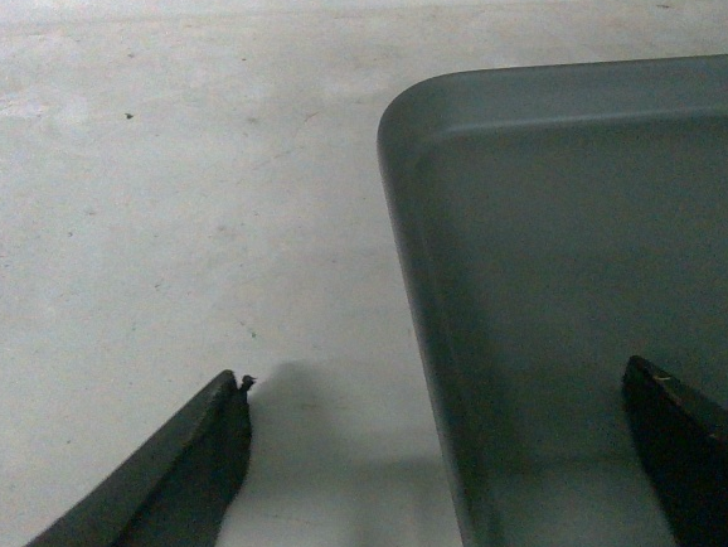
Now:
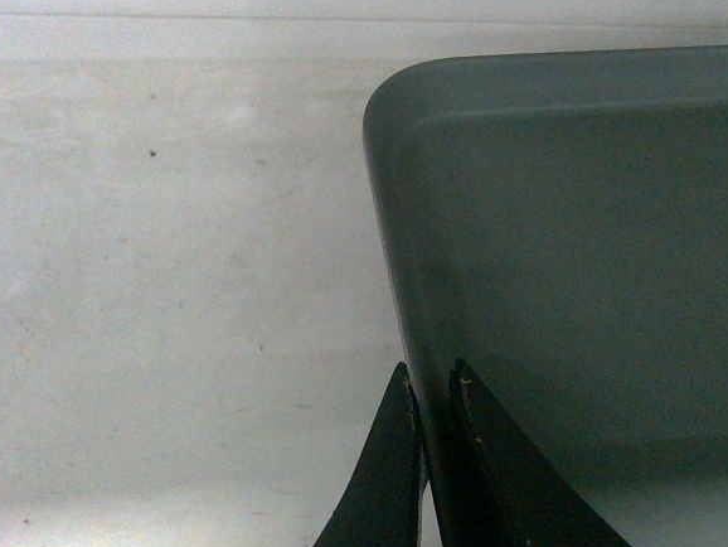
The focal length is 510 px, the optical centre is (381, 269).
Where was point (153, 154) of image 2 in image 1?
[129, 117]
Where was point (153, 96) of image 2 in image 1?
[132, 55]
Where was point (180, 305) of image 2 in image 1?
[156, 287]
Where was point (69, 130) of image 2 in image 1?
[37, 95]
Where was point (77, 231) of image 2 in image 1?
[37, 204]
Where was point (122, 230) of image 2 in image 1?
[90, 201]
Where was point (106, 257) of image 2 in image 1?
[69, 233]
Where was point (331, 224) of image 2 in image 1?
[336, 186]
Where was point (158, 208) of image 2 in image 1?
[132, 176]
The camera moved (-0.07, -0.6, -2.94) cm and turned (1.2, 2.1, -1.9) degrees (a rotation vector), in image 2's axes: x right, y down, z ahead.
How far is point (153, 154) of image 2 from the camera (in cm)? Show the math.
In image 1: (129, 117)
Lens distortion: small
Without the rotation = (129, 117) rotated by (-1.2, -2.1, 1.9) degrees = (112, 117)
Disparity in x = 112 − 153 = -41 px
Pixels from centre = 112 − 381 = -269 px
Depth = (focal length × move right − pixels from centre × move ahead) / disparity = (510 × (-0.07) − (-269) × (-2.94)) / (-41) = (-35.7 − 790.86) / (-41) = -826.56 / (-41) = 20.2 cm
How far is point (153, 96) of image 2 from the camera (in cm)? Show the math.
In image 1: (132, 55)
Lens distortion: small
Without the rotation = (132, 55) rotated by (-1.2, -2.1, 1.9) degrees = (118, 55)
Disparity in y = 55 − 96 = -41 px
Pixels from centre = 55 − 269 = -214 px
Depth = (focal length × move down − pixels from centre × move ahead) / disparity = (510 × (-0.6) − (-214) × (-2.94)) / (-41) = (-306 − 629.16) / (-41) = -935.16 / (-41) = 22.8 cm
